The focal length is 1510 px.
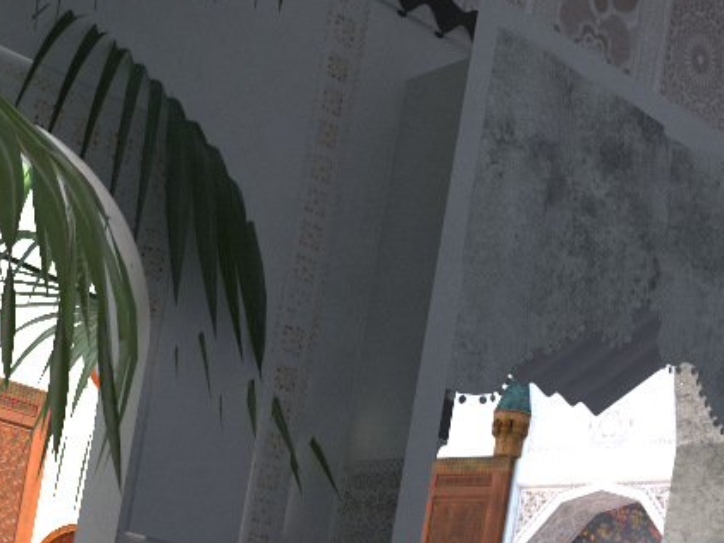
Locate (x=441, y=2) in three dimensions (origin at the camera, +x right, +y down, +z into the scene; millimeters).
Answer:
(166, -555, 3495)

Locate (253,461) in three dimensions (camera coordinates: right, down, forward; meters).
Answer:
(-0.22, 0.37, 3.03)

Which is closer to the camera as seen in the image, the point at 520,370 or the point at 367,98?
the point at 367,98

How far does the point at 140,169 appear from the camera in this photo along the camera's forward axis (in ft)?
9.71

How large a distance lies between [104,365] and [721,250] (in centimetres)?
181

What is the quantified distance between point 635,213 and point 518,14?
1.64ft

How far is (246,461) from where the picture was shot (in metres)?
3.01

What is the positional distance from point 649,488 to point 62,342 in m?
5.14

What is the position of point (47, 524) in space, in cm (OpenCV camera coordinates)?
(-165, 129, 778)

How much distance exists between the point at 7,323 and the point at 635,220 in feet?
5.68

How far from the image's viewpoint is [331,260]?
3.25 metres

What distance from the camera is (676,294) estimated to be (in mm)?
3496

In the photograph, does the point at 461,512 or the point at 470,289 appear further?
the point at 461,512

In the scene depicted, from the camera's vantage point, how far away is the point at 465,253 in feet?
10.1

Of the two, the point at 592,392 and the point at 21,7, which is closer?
the point at 21,7

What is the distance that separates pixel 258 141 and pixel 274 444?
1.95 feet

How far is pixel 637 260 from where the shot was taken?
3.42 metres

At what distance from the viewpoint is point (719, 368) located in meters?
3.56

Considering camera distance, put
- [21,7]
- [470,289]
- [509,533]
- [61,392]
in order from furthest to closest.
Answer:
1. [509,533]
2. [470,289]
3. [21,7]
4. [61,392]

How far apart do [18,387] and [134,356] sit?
550cm

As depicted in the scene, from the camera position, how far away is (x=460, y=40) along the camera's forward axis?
3.55m

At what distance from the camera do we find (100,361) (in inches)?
89.1

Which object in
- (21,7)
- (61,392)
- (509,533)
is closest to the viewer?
(61,392)
